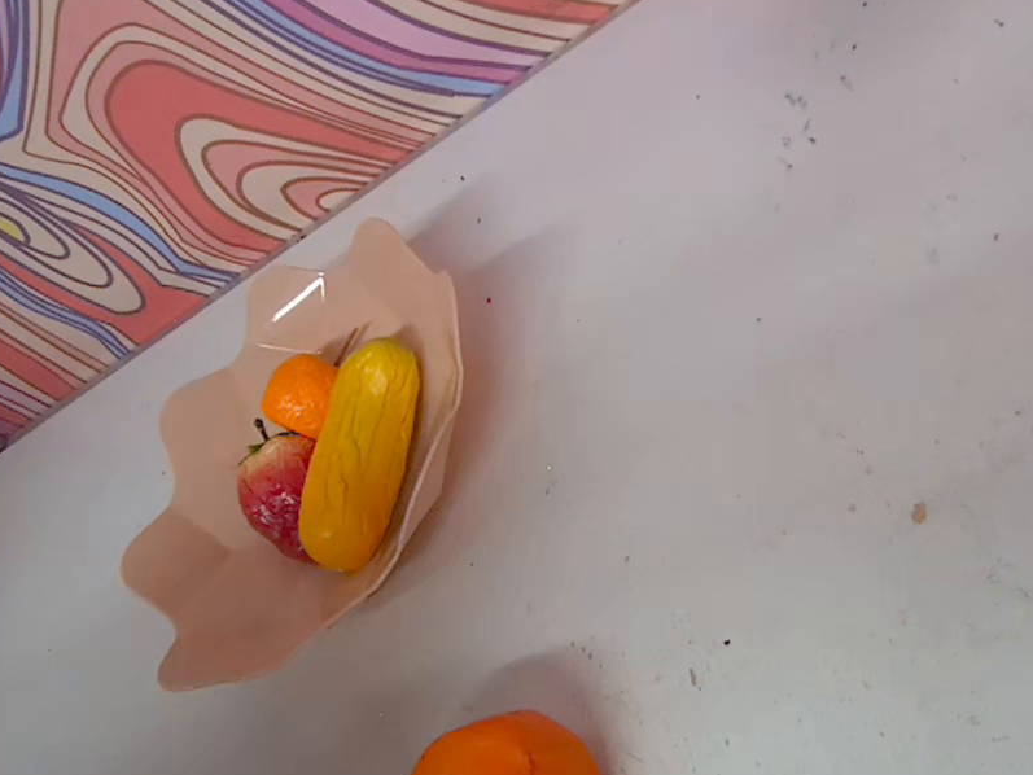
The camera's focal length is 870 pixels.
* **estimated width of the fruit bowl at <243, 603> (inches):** 9.3
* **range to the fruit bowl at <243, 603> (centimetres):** 49.8
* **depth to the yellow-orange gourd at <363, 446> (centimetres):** 47.3
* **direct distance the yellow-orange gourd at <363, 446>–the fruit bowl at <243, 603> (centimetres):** 11.7
